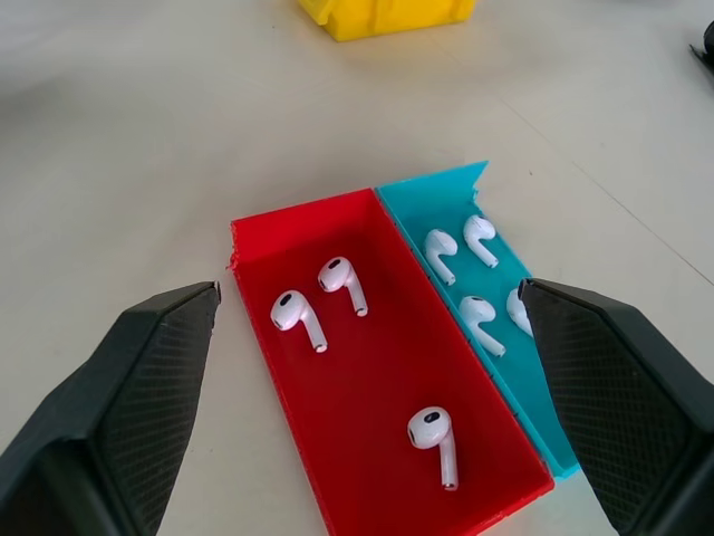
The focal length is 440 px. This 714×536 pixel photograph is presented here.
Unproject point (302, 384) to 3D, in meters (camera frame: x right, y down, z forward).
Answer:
(-0.024, 0.057, 0.212)

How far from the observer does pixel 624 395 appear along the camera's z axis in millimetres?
66

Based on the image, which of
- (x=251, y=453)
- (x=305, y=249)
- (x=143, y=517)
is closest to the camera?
(x=143, y=517)

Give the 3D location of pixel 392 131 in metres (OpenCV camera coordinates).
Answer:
(0.030, -0.100, 0.322)

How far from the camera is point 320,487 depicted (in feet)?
0.603

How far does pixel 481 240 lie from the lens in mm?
281

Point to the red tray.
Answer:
(368, 447)

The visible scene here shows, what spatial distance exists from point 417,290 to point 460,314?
0.028 meters

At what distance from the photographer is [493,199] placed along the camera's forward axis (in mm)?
303

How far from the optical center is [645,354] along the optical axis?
0.063 m

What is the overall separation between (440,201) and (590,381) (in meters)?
0.217

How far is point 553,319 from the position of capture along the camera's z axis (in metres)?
0.088

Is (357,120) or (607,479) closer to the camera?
(607,479)

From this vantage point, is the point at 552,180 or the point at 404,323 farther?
the point at 552,180

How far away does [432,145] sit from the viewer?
0.322 meters

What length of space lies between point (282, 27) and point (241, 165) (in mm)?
176

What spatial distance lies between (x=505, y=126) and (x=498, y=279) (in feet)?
0.486

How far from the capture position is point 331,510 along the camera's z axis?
180 mm
